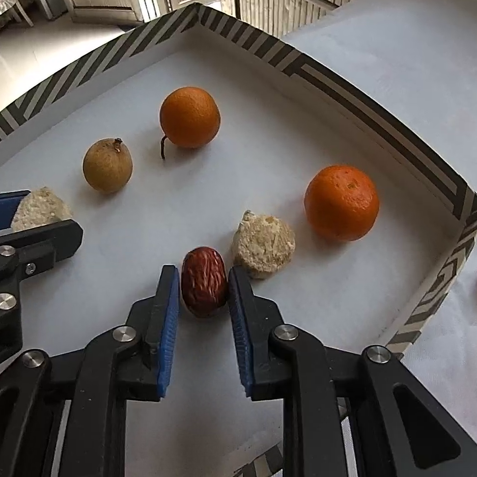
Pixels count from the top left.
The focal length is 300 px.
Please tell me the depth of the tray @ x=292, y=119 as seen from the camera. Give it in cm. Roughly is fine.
16 cm.
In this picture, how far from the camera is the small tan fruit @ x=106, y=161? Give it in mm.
139 mm.
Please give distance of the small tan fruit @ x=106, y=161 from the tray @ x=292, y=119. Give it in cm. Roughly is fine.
10 cm.
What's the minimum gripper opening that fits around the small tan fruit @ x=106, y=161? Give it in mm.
26 mm.
